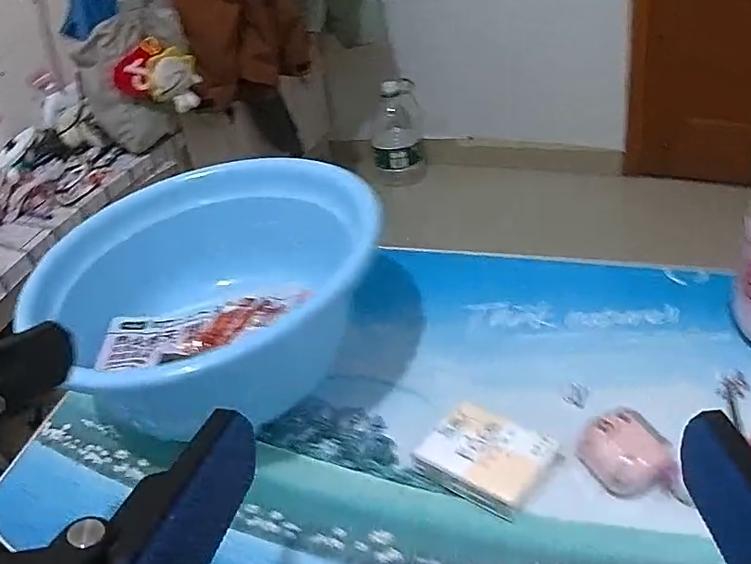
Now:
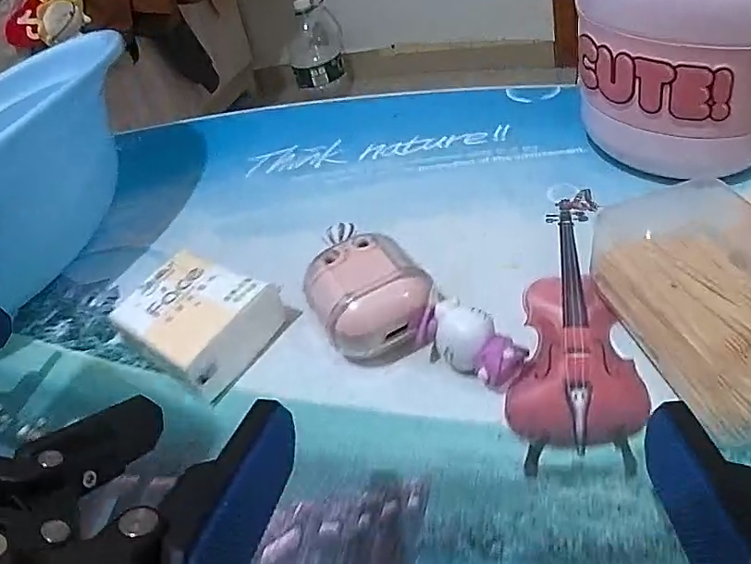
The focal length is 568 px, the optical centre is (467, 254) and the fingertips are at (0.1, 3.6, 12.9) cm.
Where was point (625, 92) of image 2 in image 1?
out of view
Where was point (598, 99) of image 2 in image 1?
out of view
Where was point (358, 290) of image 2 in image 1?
[633, 453]
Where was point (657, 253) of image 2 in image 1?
out of view
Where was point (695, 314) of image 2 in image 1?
out of view
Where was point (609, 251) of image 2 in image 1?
out of view
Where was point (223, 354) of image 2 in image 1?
[529, 490]
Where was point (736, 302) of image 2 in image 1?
out of view
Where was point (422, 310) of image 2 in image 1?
[670, 467]
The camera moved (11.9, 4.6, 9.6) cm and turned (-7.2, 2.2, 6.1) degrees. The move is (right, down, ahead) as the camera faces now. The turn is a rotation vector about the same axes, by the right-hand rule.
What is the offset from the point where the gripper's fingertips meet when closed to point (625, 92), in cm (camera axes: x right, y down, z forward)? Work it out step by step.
Same point in image 1: out of view, so can't triangulate
Depth ≈ 23.7 cm
Right of the camera ≈ 7.0 cm
Down from the camera ≈ -7.2 cm
Offset = (right, down, depth) − fingertips = (7.0, -7.2, 23.7) − (0.1, 3.6, 12.9) = (6.9, -10.8, 10.8) cm
If I closed now, would that point be between the fingertips? no
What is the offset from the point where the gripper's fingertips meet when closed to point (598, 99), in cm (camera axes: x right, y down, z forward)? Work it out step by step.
Same point in image 1: out of view, so can't triangulate
Depth ≈ 25.7 cm
Right of the camera ≈ 6.2 cm
Down from the camera ≈ -7.3 cm
Offset = (right, down, depth) − fingertips = (6.2, -7.3, 25.7) − (0.1, 3.6, 12.9) = (6.1, -10.9, 12.8) cm
If I closed now, would that point be between the fingertips? no
